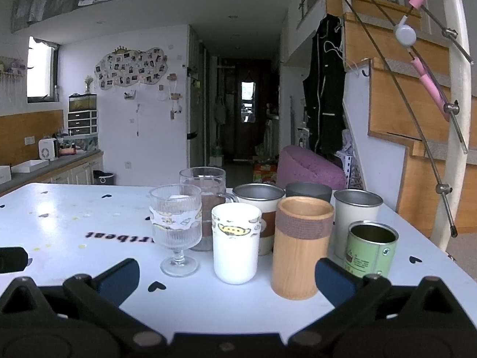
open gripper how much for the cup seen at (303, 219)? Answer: About 0.063 meters
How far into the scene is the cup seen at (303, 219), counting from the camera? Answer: About 0.285 meters
